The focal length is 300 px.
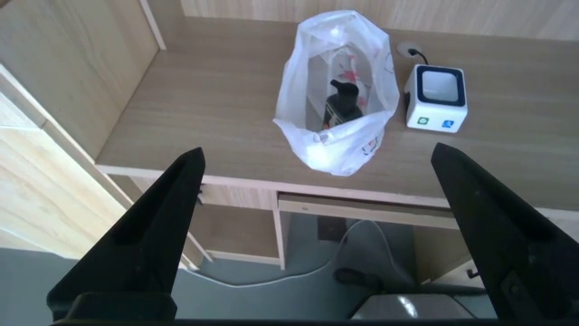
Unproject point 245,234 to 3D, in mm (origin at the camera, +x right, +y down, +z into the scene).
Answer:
(-145, 227, 1060)

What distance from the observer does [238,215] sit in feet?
3.61

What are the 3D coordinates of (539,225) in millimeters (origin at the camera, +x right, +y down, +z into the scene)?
(69, 15, 82)

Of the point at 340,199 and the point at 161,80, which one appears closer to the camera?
the point at 340,199

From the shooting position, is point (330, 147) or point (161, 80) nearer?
point (330, 147)

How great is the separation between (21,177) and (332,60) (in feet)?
2.11

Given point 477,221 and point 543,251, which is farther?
point 477,221

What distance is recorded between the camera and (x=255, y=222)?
1087 mm

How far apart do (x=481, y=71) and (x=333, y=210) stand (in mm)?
449

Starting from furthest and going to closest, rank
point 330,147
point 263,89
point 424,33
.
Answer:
point 424,33 → point 263,89 → point 330,147

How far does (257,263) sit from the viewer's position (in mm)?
1112

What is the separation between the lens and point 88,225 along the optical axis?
75.3 centimetres

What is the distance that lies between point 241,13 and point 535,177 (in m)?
0.70

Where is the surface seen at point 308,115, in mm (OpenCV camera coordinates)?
(38, -99, 555)

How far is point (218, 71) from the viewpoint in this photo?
2.143 feet

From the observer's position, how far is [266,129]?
560mm

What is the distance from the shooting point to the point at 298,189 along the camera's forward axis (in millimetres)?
502

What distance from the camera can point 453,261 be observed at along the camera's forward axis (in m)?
0.84

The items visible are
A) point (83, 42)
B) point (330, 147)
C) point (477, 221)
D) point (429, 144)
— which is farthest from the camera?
point (429, 144)

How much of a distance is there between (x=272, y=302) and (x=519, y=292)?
3.452ft

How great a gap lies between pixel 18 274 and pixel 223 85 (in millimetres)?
1137

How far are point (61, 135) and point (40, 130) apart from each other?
3.0 cm

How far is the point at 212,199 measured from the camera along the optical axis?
60.5 cm
